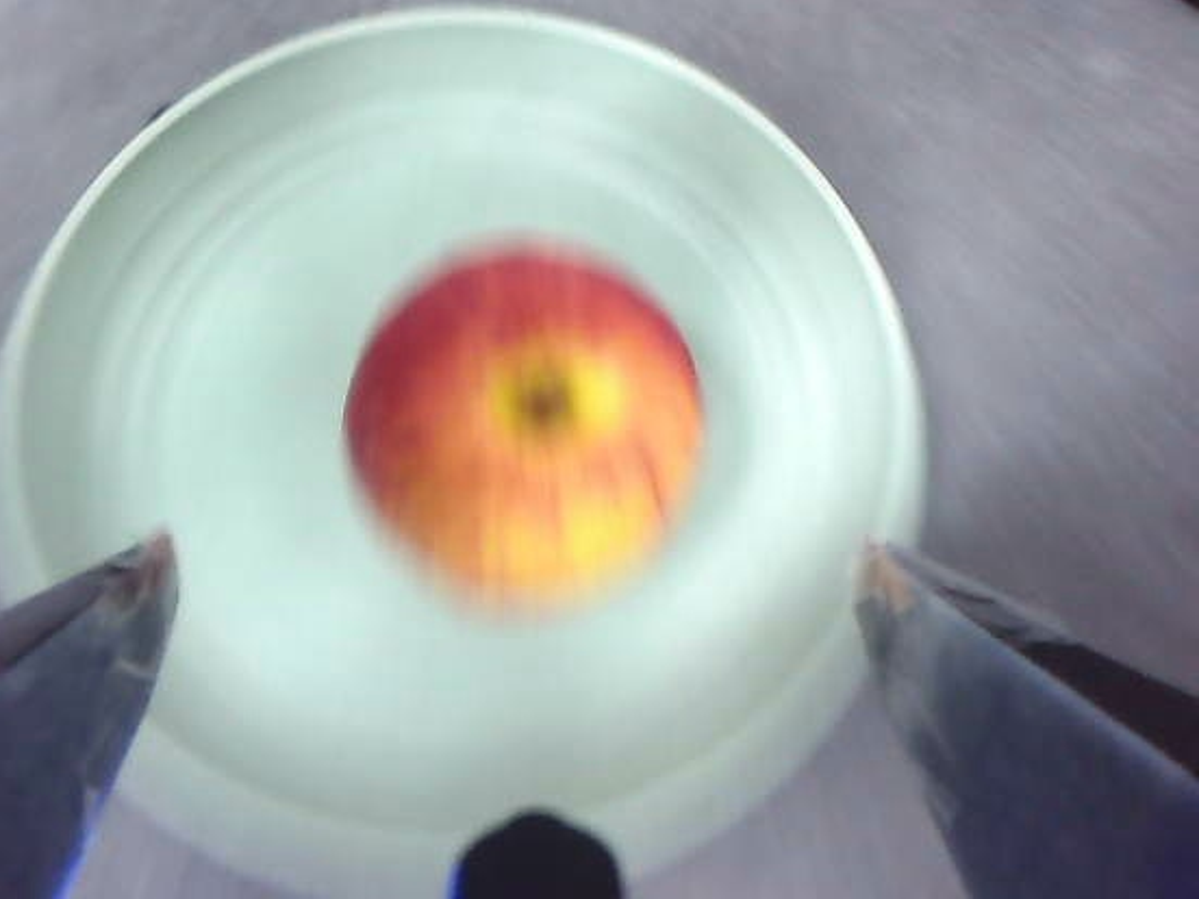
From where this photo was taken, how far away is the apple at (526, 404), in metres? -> 0.169 m
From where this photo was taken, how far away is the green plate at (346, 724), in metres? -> 0.216 m
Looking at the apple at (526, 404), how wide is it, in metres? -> 0.063 m
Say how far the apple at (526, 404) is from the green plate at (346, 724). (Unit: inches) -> 3.7 in
